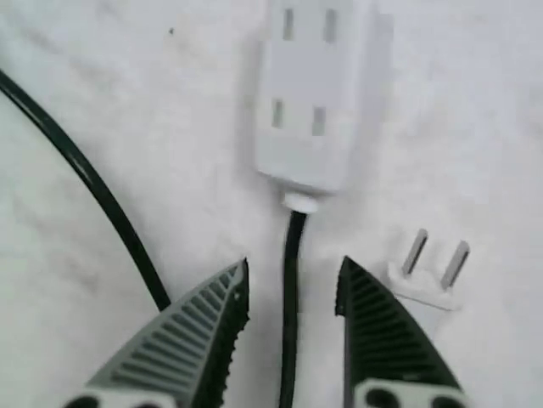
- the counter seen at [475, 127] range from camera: 0.116 m
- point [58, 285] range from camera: 0.153 m
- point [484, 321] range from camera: 0.132 m
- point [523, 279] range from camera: 0.126 m
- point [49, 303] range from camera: 0.156 m
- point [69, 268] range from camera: 0.150 m
